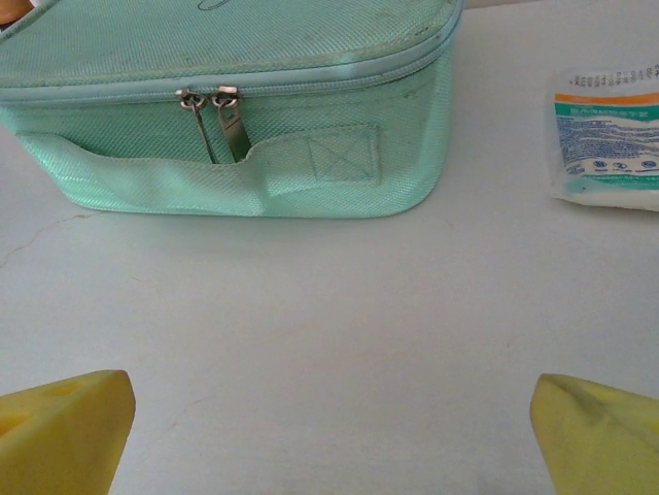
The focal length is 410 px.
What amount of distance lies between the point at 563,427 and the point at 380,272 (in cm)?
11.3

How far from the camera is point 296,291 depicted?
0.633 ft

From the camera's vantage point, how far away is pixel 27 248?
24.8cm

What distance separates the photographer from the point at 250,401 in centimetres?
16.4

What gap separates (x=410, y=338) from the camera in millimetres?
168

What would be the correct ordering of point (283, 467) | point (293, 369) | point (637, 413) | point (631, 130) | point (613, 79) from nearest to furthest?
point (637, 413) < point (283, 467) < point (293, 369) < point (631, 130) < point (613, 79)

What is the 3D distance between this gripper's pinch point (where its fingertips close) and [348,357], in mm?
75

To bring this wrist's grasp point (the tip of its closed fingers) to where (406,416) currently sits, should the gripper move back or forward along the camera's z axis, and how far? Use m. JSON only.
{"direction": "forward", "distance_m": 0.056}

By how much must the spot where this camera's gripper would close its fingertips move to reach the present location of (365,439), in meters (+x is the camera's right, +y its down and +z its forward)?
(0.012, 0.037, 0.053)

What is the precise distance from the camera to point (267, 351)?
0.579 feet

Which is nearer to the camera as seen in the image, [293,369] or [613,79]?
[293,369]

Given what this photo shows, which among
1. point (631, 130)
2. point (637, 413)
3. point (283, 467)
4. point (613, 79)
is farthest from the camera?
point (613, 79)

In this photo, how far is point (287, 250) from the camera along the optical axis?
210mm

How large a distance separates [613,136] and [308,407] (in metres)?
0.21

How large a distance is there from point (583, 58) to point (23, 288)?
1.244 ft

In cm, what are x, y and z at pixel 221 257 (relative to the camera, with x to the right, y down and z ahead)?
(-5.6, 0.5, 21.5)

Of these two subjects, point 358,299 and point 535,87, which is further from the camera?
point 535,87

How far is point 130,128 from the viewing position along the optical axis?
0.601 feet

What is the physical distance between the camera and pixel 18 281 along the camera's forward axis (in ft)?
0.76

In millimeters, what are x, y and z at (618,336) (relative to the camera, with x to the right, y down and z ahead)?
(112, 34, 154)

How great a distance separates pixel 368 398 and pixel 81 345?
14.1 centimetres

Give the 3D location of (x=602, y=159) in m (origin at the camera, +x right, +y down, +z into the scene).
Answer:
(0.139, -0.044, 0.202)

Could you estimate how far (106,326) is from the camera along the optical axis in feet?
0.66

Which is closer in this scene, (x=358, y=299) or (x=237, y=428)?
(x=237, y=428)

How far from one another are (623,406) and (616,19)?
33.5 cm

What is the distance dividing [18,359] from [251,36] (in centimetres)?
19.0

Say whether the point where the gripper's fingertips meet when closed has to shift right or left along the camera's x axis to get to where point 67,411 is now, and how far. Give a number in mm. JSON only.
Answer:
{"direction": "left", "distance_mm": 49}
